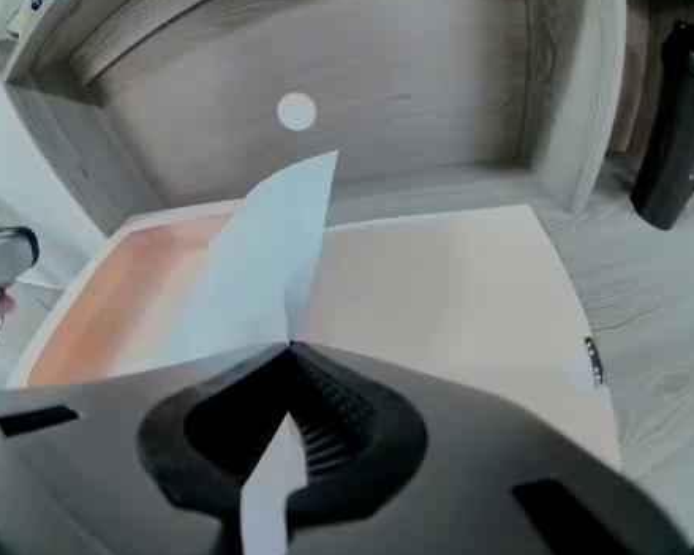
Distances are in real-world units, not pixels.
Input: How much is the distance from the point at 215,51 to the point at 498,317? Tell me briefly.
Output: My estimate is 38.8 cm.
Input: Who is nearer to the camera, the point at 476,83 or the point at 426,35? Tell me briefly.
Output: Closer: the point at 426,35
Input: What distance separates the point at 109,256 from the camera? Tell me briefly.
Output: Depth: 20.6 cm.
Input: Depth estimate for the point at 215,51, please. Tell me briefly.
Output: That's 17.1 cm.
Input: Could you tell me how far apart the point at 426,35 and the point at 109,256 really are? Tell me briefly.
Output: It's about 45.4 cm.
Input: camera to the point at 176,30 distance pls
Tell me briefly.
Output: 13.8 cm from the camera.
